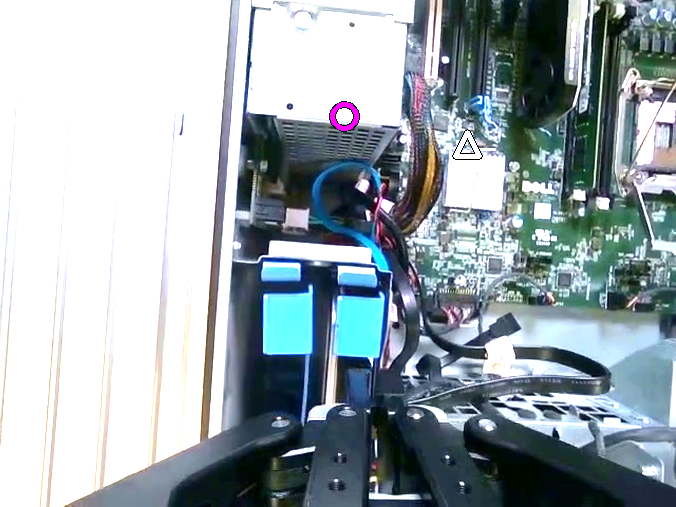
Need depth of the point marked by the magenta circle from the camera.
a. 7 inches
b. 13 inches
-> a
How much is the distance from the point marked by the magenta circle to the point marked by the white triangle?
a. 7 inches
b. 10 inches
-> a
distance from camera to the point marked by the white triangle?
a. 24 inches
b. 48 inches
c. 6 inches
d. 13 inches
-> d
